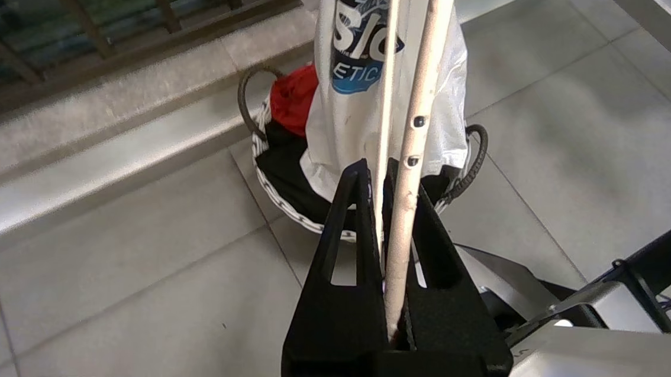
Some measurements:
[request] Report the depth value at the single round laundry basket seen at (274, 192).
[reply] 25.3 in
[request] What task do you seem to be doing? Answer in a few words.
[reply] Handling items at a basket
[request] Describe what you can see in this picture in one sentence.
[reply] Black gripper fingers and two thin, pale rod-like objects are in front of a round basket holding a white bag and red and black fabric, on a grey tiled floor.
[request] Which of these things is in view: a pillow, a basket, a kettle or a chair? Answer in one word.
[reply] Basket
